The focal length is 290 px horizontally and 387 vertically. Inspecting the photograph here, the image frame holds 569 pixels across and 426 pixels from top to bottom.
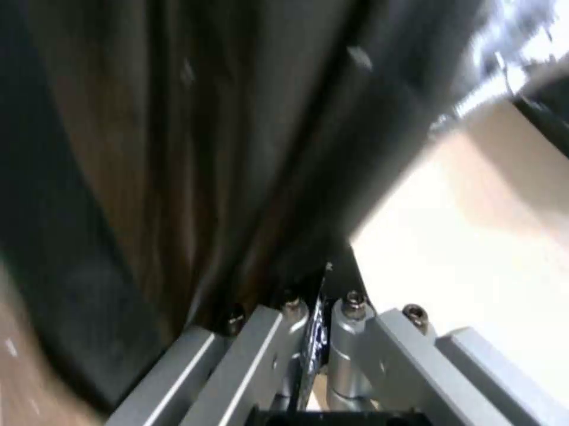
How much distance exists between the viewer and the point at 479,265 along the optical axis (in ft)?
1.376

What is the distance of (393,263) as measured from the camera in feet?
1.776

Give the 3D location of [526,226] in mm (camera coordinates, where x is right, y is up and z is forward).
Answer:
(312, -14, 366)

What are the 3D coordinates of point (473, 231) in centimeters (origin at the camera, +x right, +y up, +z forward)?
(27.7, -2.1, 41.8)

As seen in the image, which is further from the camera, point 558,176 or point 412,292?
point 412,292

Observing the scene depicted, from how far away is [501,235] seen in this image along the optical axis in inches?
15.37

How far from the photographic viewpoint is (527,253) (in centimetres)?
37.0

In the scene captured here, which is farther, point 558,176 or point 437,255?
point 437,255

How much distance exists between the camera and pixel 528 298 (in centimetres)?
37.7

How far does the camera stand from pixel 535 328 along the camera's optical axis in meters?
0.376

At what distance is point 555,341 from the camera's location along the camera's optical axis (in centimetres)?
36.2

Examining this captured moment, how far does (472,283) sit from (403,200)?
0.142 meters

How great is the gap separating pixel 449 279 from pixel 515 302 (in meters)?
0.088

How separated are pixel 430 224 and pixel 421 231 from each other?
21 millimetres

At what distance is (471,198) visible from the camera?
414 mm
